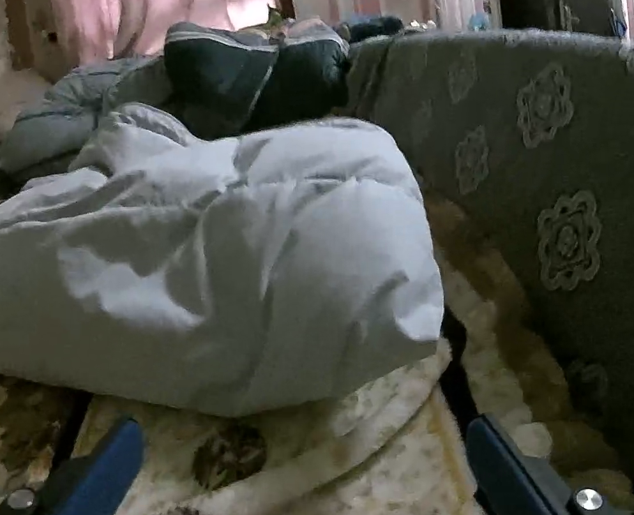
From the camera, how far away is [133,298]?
210 mm

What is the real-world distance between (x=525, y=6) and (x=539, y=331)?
2.38 metres

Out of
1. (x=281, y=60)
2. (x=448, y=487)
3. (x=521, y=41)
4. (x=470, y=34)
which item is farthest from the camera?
(x=281, y=60)

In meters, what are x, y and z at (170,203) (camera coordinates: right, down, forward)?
(-0.091, -0.035, 0.234)

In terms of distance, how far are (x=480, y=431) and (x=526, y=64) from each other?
341mm

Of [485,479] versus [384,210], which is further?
[384,210]

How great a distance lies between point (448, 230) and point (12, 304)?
1.308ft

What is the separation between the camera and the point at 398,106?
26.05 inches

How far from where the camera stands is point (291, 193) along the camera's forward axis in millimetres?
231

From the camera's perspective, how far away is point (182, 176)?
25.1cm

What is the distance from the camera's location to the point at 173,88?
3.773 feet

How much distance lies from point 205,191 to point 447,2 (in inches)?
92.44

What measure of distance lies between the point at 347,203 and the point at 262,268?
2.40 inches

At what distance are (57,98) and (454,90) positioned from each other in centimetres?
150.5

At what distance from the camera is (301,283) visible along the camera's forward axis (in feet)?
0.69

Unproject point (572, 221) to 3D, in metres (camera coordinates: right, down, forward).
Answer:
(0.185, -0.032, 0.242)

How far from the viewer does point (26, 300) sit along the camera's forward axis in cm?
21.2

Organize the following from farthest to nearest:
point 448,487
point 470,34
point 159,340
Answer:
1. point 470,34
2. point 159,340
3. point 448,487

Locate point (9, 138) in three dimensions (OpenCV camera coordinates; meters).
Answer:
(-1.217, -0.526, 1.168)

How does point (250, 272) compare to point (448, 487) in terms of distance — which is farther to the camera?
point (250, 272)

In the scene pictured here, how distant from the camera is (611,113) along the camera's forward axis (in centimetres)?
20.0

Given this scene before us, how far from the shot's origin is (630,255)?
7.30 inches

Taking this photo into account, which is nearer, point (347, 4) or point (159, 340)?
point (159, 340)
